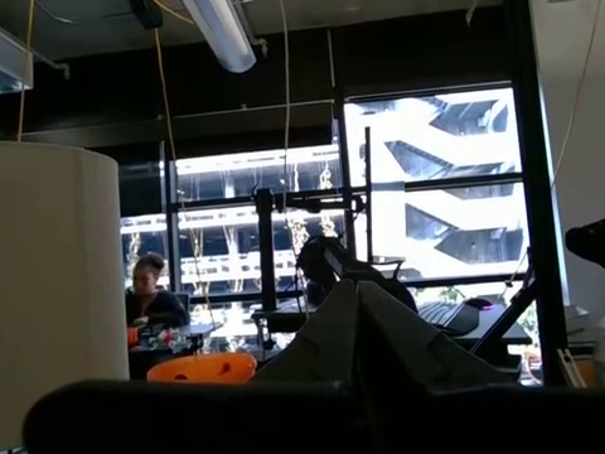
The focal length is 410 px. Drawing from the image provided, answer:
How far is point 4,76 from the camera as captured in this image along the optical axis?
2.919 meters

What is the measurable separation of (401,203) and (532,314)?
2.702 m

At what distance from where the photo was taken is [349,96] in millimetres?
3350

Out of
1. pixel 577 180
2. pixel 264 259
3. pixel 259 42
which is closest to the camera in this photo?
pixel 264 259

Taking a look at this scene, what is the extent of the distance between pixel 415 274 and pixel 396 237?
343 millimetres

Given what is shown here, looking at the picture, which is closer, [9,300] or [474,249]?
[9,300]

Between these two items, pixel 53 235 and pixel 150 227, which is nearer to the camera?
pixel 53 235

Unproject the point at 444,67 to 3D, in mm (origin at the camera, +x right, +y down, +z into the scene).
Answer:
(1149, -1291, 3291)

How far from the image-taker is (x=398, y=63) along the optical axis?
3317mm

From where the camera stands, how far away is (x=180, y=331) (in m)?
2.309

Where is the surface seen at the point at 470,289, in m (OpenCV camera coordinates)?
(1.389, 0.516, 3.340)

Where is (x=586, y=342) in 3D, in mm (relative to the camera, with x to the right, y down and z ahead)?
(2154, 874, 3030)

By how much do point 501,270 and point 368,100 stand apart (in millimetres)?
1790

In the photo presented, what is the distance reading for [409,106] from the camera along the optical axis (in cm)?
338.2

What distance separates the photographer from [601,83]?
113.34 inches

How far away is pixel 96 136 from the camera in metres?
3.472

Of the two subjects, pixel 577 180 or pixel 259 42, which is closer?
pixel 577 180

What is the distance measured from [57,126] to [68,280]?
3791 millimetres

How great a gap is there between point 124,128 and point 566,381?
140.46 inches

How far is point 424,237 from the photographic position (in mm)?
3392

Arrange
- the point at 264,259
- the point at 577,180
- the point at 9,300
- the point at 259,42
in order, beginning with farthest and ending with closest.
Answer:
the point at 259,42
the point at 577,180
the point at 264,259
the point at 9,300

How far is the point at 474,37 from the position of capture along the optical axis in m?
3.282

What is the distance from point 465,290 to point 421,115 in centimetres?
149.5
